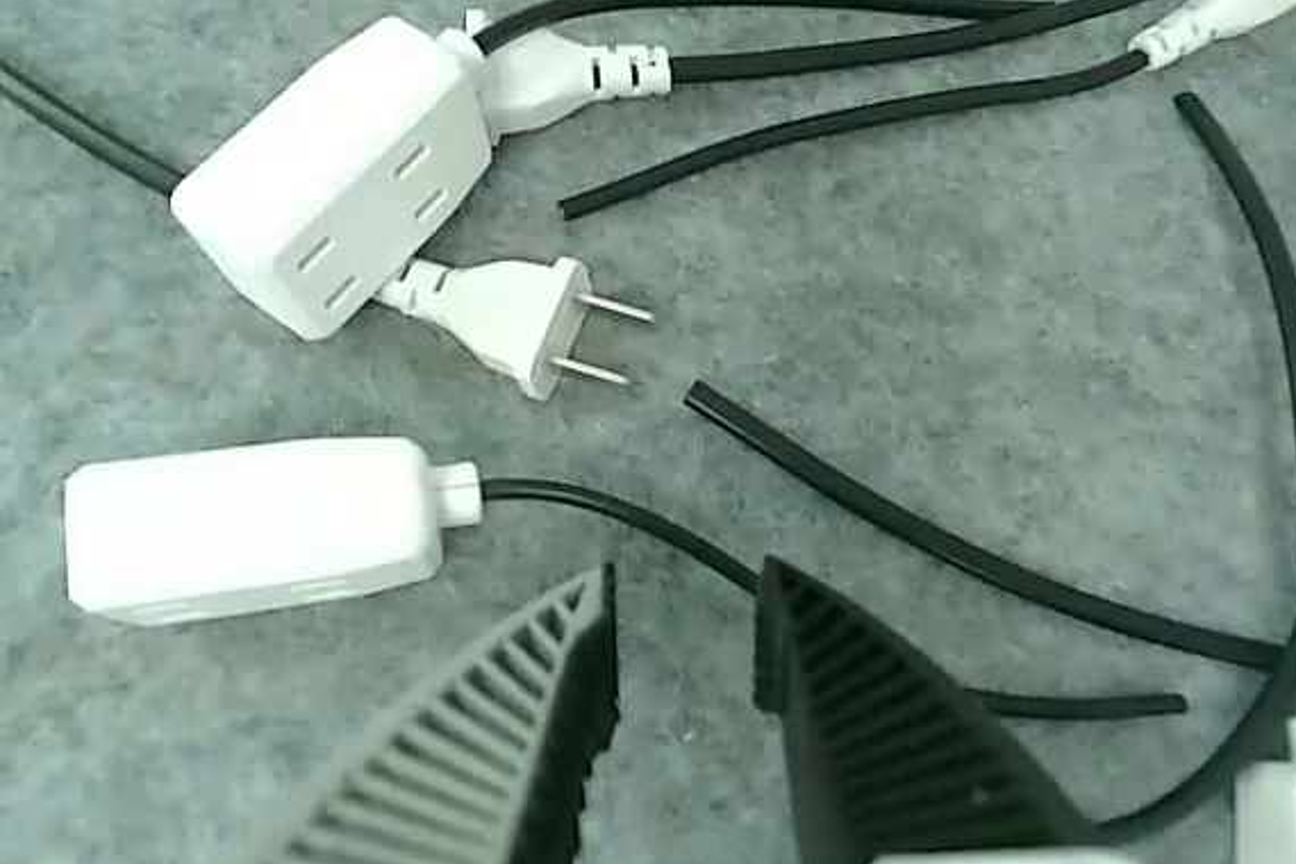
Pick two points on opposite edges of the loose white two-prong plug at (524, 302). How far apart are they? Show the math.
Real size ≈ 2.1 cm
Edges: (485, 364), (549, 264)
Size in the image = √((549 - 485)² + (364 - 264)²) = 119 px
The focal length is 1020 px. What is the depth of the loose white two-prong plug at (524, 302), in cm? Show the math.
Distance = focal length · real size / size in the image = 1020 · 2.1 / 119 = 18.0 cm
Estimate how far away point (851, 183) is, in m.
0.211
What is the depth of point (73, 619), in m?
0.170
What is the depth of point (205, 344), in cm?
18.7
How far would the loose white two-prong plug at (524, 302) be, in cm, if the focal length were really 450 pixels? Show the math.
Distance = focal length · real size / size in the image = 450 · 2.1 / 119 = 7.9 cm
